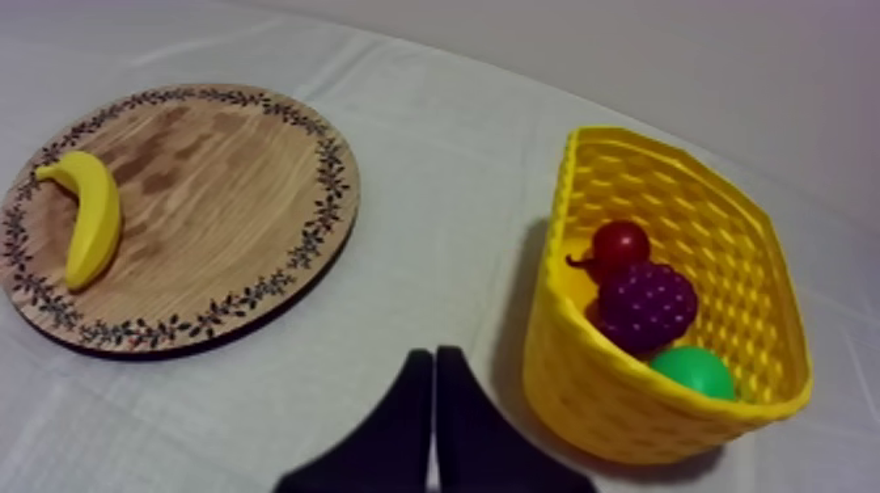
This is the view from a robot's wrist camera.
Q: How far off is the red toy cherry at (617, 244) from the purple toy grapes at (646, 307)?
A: 0.060 meters
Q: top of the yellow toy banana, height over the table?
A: 0.033 meters
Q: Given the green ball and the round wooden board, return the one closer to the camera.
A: the green ball
